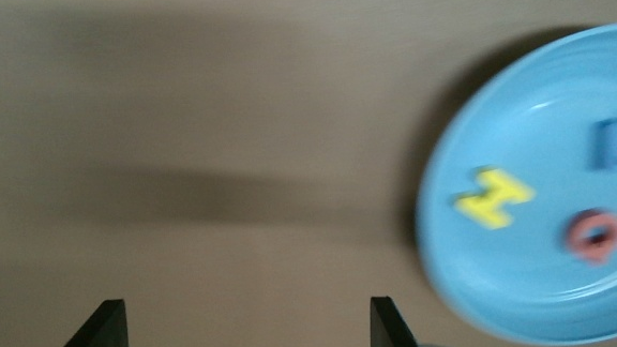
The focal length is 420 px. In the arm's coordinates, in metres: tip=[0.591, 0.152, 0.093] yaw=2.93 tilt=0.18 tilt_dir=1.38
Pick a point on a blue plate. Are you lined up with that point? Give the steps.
Blue plate: at (510, 269)
Where the gripper would land: (257, 205)
Error right in the image ~ 0.163 m
Error up in the image ~ -0.045 m
Image right, in the arm's axes = (cos(yaw), sin(yaw)) = (cos(2.93), sin(2.93)) = (-0.978, 0.210)
Image up, in the arm's axes = (-sin(yaw), cos(yaw)) = (-0.210, -0.978)
Move = error right * image right + error up * image up = 0.163 * (-0.978, 0.210) + (-0.045) * (-0.210, -0.978) = (-0.150, 0.078) m
Target = tip + move = (0.591, 0.152) + (-0.150, 0.078) = (0.441, 0.230) m
Distance to move = sqrt((-0.150)**2 + 0.078**2) = 0.169 m
Lined up (within 0.02 m)? 0.169 >= 0.02, so no
